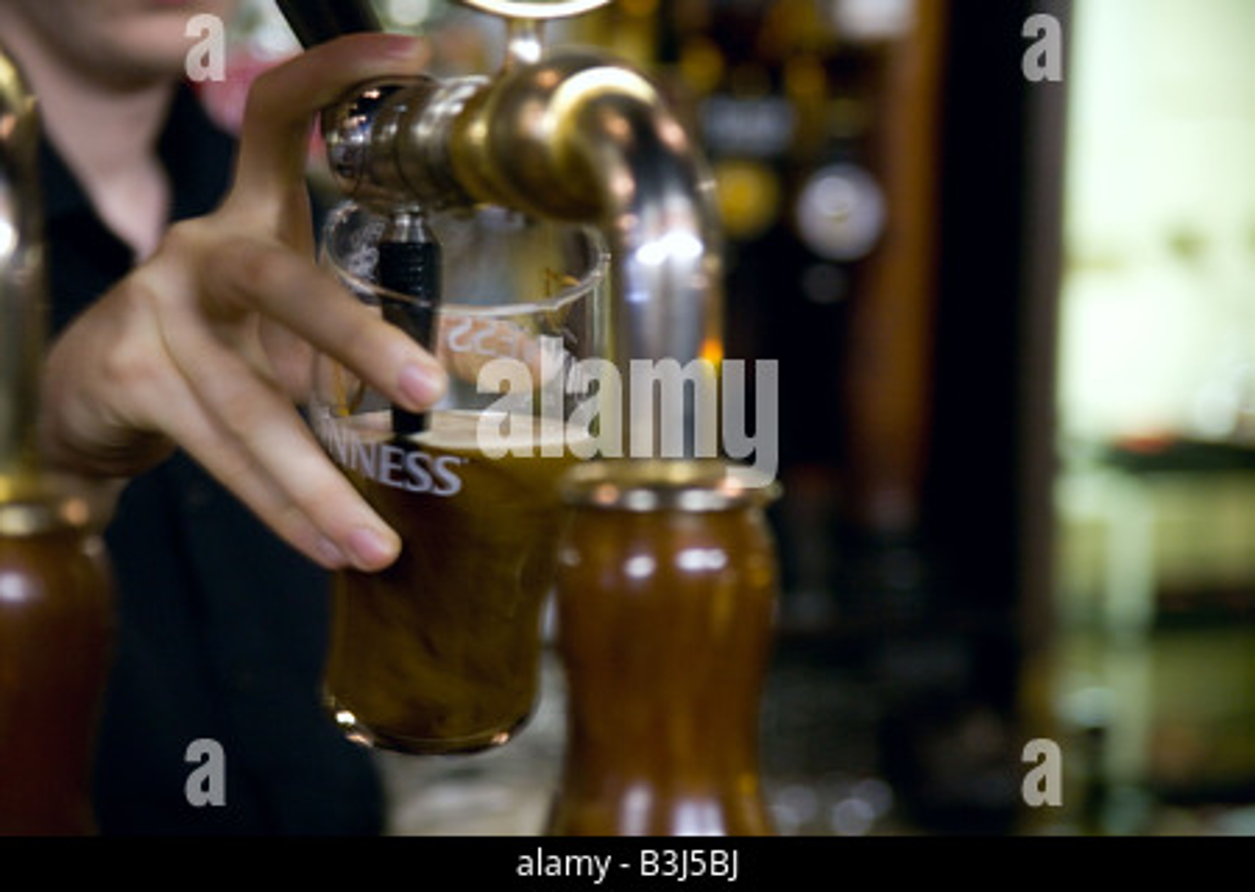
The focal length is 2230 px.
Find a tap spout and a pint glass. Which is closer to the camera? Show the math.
Tap spout: at (634, 204), depth: about 50.6 cm
Pint glass: at (461, 480), depth: about 64.7 cm
Depths: 50.6 < 64.7
Closer to the camera: tap spout
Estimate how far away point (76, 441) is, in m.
0.859
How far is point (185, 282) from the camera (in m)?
0.769
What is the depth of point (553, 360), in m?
0.660
